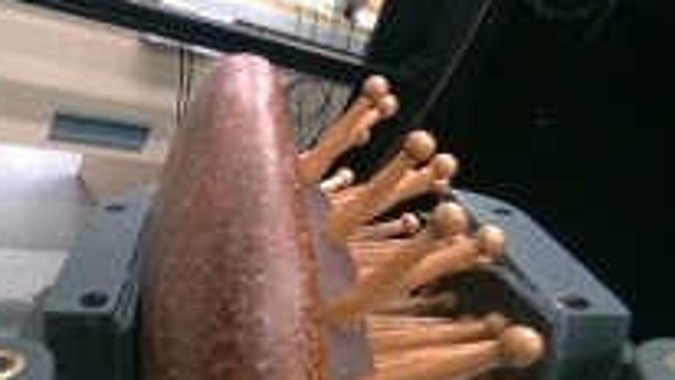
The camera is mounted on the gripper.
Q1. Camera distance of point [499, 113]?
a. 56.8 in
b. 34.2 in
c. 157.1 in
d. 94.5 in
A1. a

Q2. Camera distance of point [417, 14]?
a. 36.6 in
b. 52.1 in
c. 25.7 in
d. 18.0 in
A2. b

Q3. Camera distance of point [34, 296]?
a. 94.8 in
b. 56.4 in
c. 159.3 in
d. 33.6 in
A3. b

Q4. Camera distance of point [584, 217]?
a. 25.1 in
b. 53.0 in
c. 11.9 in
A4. b

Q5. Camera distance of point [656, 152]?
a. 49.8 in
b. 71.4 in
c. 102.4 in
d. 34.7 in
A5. a

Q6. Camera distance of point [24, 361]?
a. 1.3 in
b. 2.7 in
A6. b

